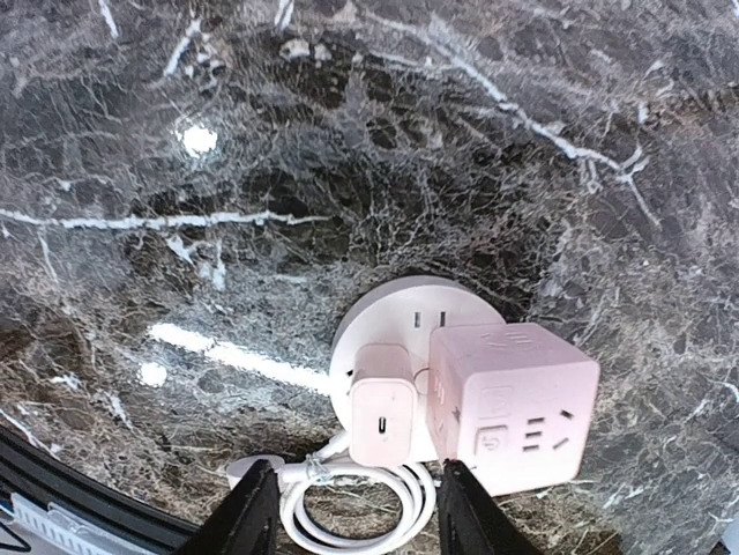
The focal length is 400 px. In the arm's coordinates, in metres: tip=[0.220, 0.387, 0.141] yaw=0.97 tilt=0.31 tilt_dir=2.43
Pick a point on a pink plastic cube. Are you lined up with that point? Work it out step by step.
Pink plastic cube: pixel (513, 400)
Going straight down, the gripper lands at: (355, 391)
Offset right in the image ≈ 0.058 m
Offset up in the image ≈ 0.001 m
Image right, in the arm's axes = (cos(yaw), sin(yaw)) = (cos(0.97), sin(0.97)) = (0.565, 0.825)
Image up, in the arm's axes = (-sin(yaw), cos(yaw)) = (-0.825, 0.565)
Move = offset right × image right + offset up × image up = 0.058 × (0.565, 0.825) + 0.001 × (-0.825, 0.565) = (0.032, 0.048) m
Target = tip + move = (0.220, 0.387) + (0.032, 0.048) = (0.252, 0.435) m
Distance to move = √(0.032² + 0.048²) = 0.058 m
Lined up (within 0.02 m)? 0.058 ≥ 0.02, so no
